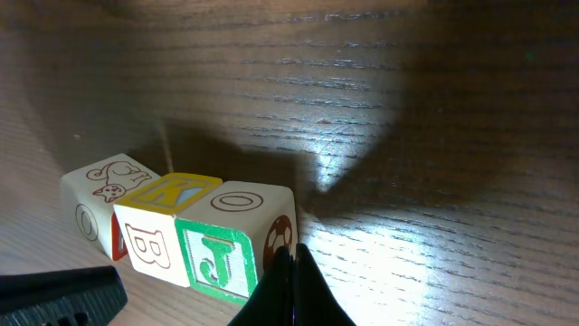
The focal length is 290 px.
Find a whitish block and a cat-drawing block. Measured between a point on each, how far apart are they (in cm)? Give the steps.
Whitish block: at (233, 227), depth ~ 8.4 cm
Cat-drawing block: at (103, 181), depth ~ 12.1 cm
Gap in the image plane ~ 6.2 cm
Depth gap = 12.1 - 8.4 = 3.7 cm
Straight-line distance = sqrt(gap in the image plane**2 + depth gap**2) = sqrt(6.2**2 + 3.7**2) = 7.2 cm
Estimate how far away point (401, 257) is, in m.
0.097
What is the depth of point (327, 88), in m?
0.087
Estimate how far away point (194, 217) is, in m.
0.090
